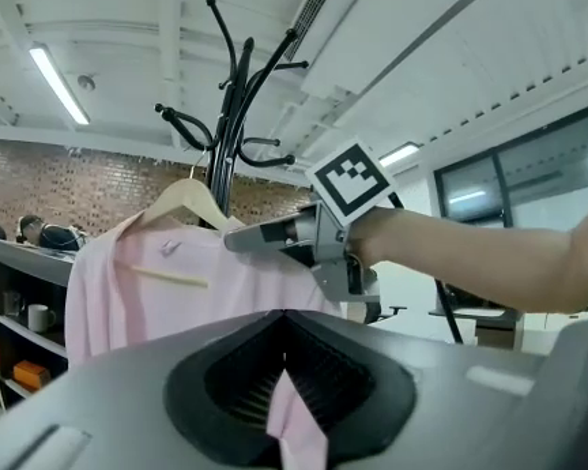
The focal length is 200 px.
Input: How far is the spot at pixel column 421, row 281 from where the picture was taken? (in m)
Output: 2.79
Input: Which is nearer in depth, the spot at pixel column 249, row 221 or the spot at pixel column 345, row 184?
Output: spot at pixel column 345, row 184
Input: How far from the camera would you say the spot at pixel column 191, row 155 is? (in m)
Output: 2.62
